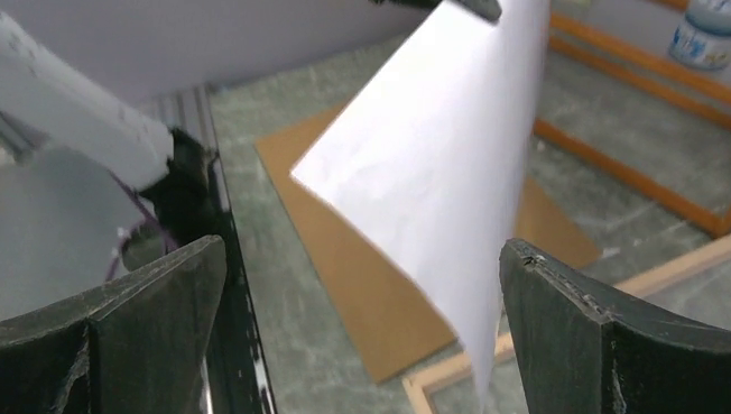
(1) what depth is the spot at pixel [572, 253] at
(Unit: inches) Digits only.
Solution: 22.7
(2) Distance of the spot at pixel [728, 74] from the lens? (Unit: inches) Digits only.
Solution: 24.3
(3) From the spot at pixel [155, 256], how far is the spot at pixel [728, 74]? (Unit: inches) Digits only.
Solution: 31.1
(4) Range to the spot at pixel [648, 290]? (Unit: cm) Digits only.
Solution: 53.3
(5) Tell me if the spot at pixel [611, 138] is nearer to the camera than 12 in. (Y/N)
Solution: N
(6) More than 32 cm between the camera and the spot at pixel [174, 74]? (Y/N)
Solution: Y
